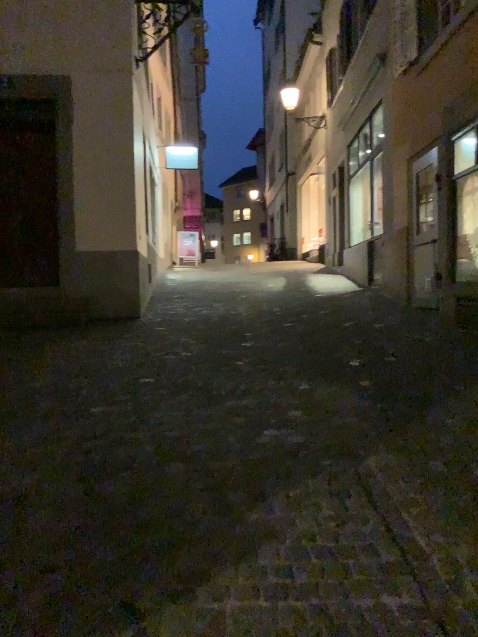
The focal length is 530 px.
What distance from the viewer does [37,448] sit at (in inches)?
115

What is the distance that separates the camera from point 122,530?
2182mm

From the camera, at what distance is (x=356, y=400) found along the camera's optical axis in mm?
3803

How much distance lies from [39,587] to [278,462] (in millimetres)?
1355

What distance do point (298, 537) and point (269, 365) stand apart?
8.36 feet

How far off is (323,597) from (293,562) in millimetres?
204

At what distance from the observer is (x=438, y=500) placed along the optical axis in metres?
2.44

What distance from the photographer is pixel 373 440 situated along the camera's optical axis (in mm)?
3117

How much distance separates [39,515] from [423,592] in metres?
1.57

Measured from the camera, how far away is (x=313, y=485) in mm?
2588

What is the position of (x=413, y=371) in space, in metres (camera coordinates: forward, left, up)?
(4.42, -1.48, -0.50)

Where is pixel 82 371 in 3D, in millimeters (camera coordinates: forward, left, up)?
(4348, 1289, -490)

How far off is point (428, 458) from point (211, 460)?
1180 mm

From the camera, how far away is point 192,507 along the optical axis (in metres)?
2.37

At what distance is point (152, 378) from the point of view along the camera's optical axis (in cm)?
420

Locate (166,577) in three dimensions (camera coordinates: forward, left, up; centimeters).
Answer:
(190, 26, -96)

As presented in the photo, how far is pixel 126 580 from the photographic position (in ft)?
6.16
